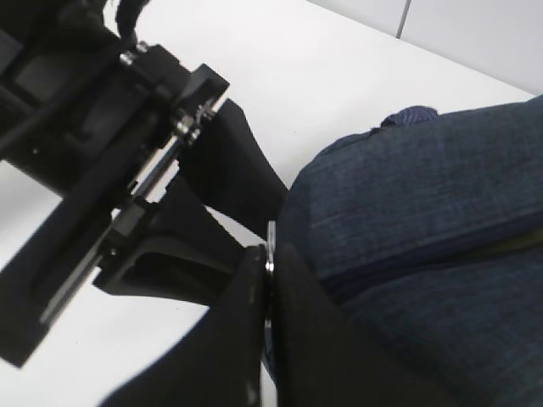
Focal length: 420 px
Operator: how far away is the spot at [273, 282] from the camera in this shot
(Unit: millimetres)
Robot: 102 millimetres.
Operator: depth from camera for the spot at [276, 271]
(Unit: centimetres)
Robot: 10.4 centimetres.
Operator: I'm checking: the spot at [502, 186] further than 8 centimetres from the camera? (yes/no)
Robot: Yes.
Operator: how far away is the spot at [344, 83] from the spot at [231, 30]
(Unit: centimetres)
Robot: 20.2 centimetres.
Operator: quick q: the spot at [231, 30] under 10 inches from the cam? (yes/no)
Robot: No.
